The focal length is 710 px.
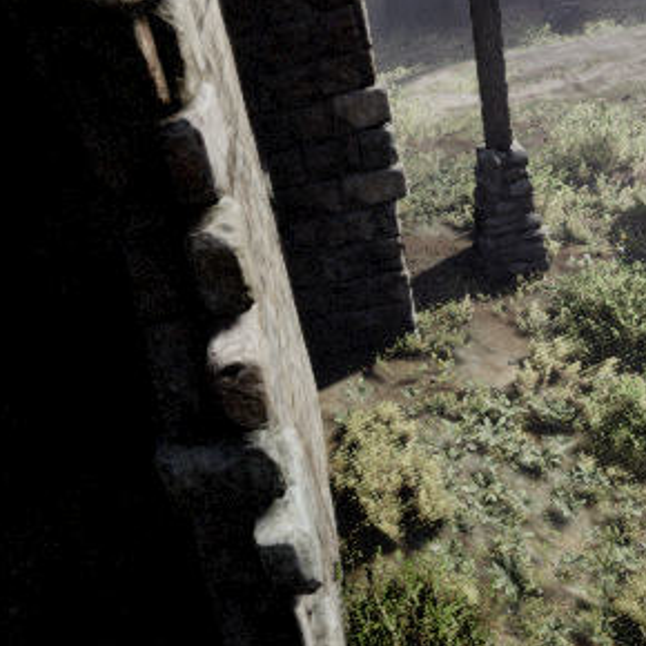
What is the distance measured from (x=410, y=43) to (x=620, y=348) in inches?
610

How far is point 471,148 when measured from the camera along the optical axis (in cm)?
1366

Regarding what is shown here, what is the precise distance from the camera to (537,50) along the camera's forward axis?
58.4 ft

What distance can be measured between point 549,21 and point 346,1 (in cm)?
1501

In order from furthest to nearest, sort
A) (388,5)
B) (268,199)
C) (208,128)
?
1. (388,5)
2. (268,199)
3. (208,128)

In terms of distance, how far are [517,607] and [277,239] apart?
3.72 metres

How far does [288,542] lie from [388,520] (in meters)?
3.68

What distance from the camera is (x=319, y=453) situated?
6.51 meters

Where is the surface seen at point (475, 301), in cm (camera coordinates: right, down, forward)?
(188, -30, 968)

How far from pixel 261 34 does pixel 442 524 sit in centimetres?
485

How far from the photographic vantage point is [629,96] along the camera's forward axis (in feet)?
48.5

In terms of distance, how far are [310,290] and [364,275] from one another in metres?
0.63

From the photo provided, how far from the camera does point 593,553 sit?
21.4ft

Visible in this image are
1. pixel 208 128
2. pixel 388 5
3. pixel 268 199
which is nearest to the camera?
pixel 208 128

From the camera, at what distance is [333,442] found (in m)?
7.54

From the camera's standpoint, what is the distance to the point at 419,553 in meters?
6.07

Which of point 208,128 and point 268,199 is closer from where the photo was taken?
point 208,128

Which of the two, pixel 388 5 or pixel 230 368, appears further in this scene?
pixel 388 5

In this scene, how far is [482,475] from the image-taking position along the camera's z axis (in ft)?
23.6

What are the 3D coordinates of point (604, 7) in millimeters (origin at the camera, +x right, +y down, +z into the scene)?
(7469, -8670, 20699)

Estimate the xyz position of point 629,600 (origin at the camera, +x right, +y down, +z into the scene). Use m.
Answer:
(2.26, 2.10, 6.02)

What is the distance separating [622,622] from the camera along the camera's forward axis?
6.01m
